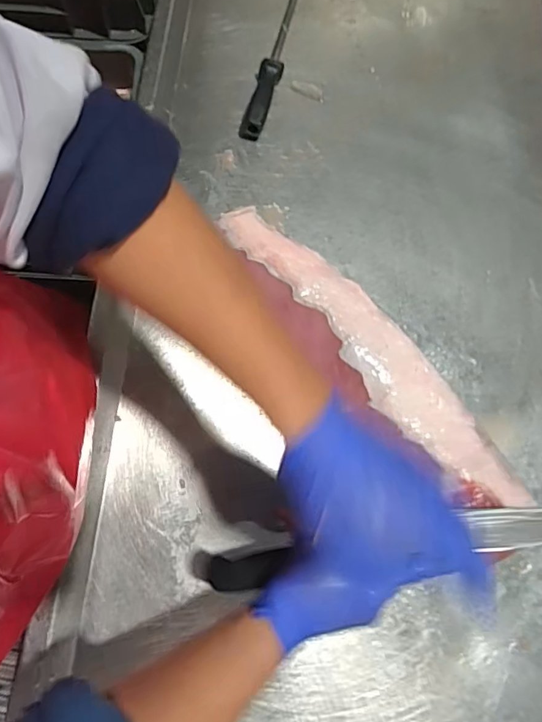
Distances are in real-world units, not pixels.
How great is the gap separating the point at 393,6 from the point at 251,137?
0.36 m

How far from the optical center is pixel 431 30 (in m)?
0.76

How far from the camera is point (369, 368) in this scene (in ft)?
1.81

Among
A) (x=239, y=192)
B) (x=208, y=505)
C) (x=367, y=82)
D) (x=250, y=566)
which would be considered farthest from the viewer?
(x=367, y=82)

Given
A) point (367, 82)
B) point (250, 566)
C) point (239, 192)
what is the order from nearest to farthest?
point (250, 566)
point (239, 192)
point (367, 82)

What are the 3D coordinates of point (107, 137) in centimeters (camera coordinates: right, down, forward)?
(-8.6, -11.7, 22.2)

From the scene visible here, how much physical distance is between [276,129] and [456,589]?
1.985 feet

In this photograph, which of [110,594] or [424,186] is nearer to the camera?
[110,594]

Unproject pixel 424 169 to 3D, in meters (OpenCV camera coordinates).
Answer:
(0.203, -0.281, 0.696)

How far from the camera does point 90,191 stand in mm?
232

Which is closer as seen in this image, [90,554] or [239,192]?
[90,554]

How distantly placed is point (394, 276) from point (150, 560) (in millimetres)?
454

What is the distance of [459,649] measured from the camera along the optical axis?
1.900ft

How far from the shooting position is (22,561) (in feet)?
1.22

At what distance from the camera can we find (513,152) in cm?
72.3

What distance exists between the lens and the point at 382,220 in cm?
67.2

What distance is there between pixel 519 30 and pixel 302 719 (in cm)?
97.9

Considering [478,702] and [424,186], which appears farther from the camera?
[424,186]

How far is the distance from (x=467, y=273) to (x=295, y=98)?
349mm

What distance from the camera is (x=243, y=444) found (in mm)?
566

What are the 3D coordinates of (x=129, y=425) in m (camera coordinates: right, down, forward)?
(-0.174, 0.068, 0.557)

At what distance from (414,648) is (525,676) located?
0.11 meters

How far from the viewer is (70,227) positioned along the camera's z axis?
0.24 meters
